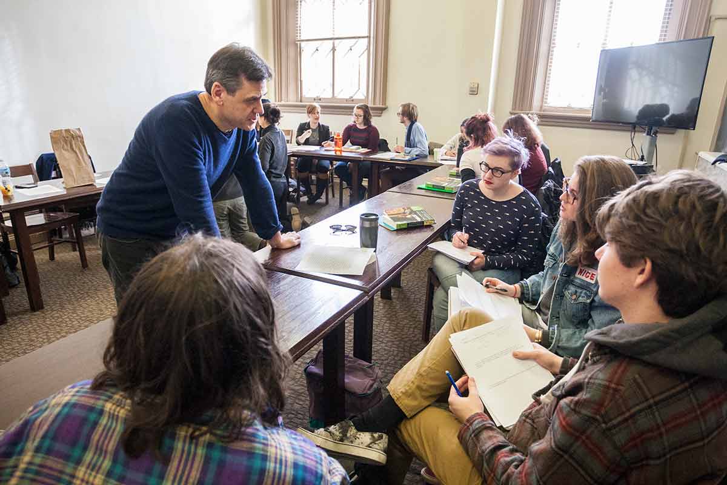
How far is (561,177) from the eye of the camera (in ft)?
11.3

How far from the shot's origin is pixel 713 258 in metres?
0.69

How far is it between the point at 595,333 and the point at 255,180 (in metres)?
1.34

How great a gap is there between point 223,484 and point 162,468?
80 mm

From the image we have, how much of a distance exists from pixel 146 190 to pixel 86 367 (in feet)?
1.92

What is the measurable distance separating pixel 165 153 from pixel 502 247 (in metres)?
1.51

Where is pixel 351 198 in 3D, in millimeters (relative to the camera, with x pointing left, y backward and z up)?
(150, -5402, 531)

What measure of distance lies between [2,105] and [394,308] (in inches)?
143

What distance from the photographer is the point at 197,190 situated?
1369 mm

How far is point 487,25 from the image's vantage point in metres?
5.06

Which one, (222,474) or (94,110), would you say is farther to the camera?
(94,110)

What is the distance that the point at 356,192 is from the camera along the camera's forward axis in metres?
5.00

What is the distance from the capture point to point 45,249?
389 cm

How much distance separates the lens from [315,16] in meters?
6.30

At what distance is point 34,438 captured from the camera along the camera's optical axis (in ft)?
1.93

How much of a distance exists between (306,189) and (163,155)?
4.36 metres

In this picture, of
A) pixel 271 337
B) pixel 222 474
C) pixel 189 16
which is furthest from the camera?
pixel 189 16

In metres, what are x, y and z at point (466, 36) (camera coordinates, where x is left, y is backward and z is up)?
(-1.20, -5.20, 2.40)

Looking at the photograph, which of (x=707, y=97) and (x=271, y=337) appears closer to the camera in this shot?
(x=271, y=337)

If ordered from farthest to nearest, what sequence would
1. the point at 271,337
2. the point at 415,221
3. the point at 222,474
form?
the point at 415,221 → the point at 271,337 → the point at 222,474

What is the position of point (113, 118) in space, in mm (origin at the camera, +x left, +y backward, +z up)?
(2620, -4688, 1299)

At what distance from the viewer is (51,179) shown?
3.45 meters
